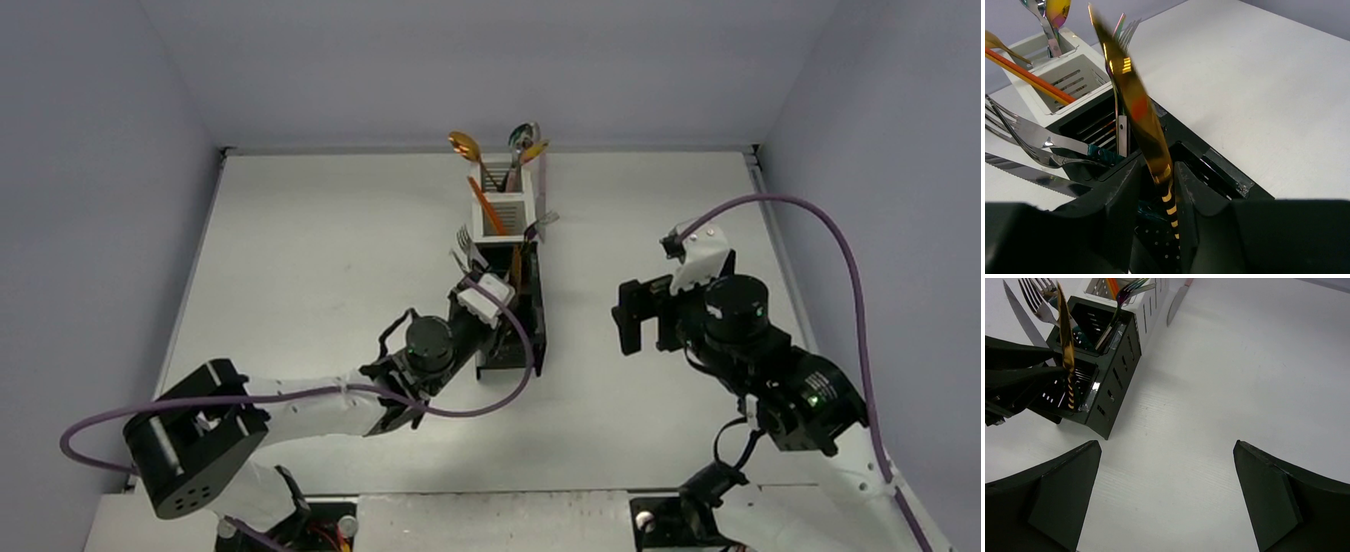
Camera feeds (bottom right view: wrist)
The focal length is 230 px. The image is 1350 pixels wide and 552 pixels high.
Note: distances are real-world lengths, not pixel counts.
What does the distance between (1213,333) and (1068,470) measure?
0.455 meters

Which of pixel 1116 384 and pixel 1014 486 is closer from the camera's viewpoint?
pixel 1014 486

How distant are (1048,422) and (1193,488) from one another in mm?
298

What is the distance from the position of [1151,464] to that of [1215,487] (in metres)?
0.119

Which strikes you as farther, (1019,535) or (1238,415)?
(1238,415)

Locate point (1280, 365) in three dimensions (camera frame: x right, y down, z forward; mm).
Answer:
(240, -102, 464)

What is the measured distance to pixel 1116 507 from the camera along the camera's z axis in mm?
385

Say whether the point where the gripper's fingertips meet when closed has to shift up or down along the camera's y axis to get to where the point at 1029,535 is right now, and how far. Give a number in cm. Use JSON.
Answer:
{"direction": "down", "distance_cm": 2.0}

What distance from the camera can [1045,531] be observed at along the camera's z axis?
0.277ft

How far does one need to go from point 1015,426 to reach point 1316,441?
1.877 ft

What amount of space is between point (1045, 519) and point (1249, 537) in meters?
0.383

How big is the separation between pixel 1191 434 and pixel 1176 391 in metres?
0.090

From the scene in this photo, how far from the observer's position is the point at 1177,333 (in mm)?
483

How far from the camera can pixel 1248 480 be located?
121 millimetres

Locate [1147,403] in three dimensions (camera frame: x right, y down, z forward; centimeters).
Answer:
(-3.4, -2.1, 43.8)

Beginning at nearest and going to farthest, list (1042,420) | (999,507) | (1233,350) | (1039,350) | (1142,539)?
(999,507) < (1039,350) < (1142,539) < (1042,420) < (1233,350)

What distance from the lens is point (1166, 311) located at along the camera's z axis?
0.499 meters

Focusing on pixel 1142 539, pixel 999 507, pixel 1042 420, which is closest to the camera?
pixel 999 507

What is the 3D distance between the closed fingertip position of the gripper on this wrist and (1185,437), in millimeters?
274

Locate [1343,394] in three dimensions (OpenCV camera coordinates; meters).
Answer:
(0.358, -0.040, 0.447)

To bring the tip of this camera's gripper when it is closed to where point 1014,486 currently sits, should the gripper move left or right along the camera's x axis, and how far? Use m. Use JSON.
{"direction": "left", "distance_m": 0.048}

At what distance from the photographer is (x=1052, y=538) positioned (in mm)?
89

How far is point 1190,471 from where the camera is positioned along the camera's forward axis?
0.403 meters

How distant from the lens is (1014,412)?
0.864 ft

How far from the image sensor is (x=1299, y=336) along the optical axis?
0.483 meters

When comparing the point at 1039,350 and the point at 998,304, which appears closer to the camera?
the point at 1039,350

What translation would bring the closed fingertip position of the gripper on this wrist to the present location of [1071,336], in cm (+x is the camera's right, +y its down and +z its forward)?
(-10.1, -10.5, 9.2)
